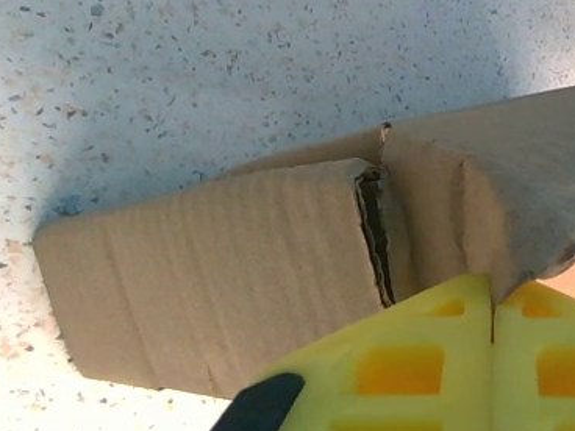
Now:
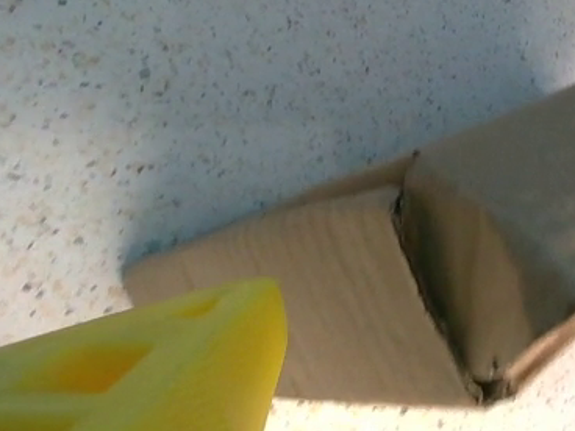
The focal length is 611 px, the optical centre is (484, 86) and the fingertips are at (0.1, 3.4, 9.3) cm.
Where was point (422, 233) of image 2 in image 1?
[388, 211]
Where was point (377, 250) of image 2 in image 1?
[332, 226]
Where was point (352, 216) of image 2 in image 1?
[308, 186]
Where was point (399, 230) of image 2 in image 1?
[362, 205]
